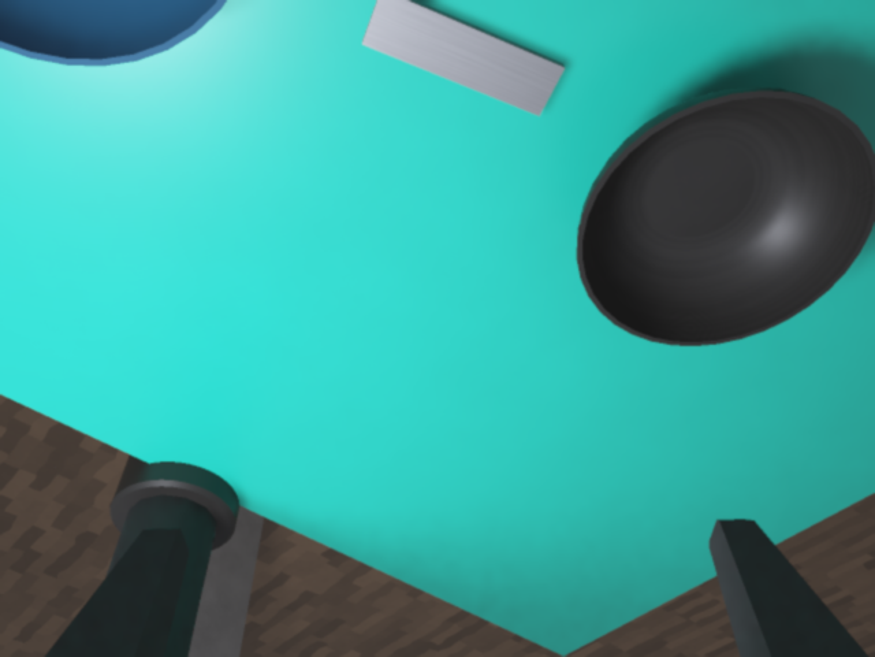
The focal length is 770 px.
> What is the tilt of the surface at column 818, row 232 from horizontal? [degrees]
55
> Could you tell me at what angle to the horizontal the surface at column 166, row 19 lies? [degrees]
60
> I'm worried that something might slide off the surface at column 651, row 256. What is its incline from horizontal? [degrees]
33
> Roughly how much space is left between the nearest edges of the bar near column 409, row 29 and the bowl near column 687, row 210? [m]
0.041
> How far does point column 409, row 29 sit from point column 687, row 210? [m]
0.181
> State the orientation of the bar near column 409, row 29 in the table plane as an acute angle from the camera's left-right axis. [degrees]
23
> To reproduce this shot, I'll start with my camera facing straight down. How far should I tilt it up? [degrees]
40
